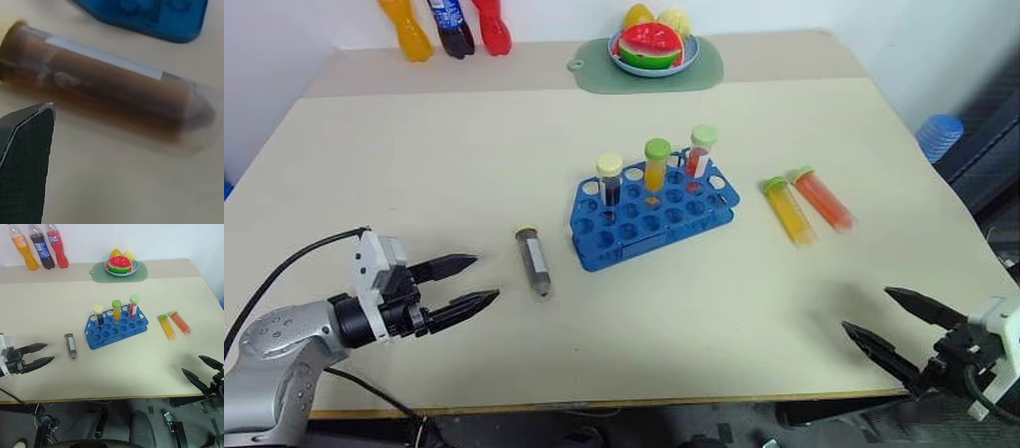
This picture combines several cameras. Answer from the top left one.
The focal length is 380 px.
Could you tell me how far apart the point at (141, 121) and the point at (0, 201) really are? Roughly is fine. 12 centimeters
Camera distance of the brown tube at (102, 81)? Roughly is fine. 17 centimeters
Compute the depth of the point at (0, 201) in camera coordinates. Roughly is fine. 7 centimeters
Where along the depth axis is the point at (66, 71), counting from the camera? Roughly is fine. 17 centimeters
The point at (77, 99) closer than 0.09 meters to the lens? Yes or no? no
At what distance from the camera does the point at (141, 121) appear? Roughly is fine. 18 centimeters
